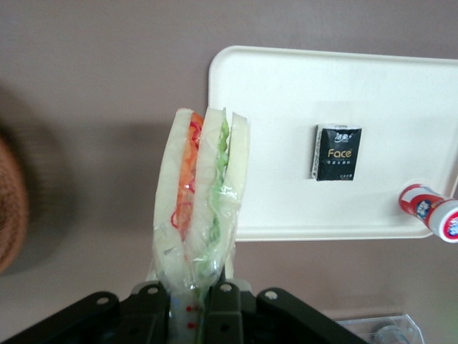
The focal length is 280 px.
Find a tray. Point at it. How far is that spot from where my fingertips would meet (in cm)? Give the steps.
Where the fingertips would meet: at (210, 264), depth ≈ 16.3 cm
Tray: at (290, 91), depth ≈ 35.8 cm
Ahead = object depth − fingertip depth = 35.8 − 16.3 = 19.5 cm
Right of the fingertips ≈ 8.9 cm
Down from the fingertips ≈ -16.1 cm
Total distance = √(ahead² + right² + down²) = √(19.5² + 8.9² + (-16.1)²) = 26.8 cm
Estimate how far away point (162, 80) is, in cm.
34.5
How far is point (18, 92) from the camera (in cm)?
33.3
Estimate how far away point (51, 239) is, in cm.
40.0
